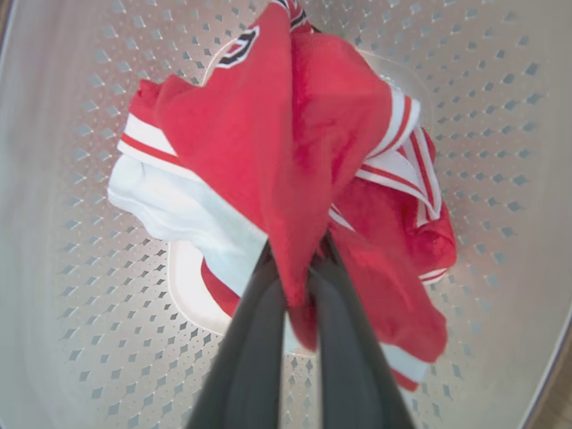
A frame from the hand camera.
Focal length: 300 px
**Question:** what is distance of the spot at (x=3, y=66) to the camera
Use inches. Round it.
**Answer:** ~4 inches

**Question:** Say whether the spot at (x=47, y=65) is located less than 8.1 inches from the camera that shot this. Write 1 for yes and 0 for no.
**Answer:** 1

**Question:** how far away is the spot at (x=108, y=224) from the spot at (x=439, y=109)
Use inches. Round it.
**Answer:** ~9 inches

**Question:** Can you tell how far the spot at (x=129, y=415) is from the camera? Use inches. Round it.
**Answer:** ~7 inches

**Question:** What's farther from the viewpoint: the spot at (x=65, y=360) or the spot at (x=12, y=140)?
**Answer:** The spot at (x=65, y=360)

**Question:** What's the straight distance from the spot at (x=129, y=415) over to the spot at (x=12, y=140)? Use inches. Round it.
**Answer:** ~6 inches

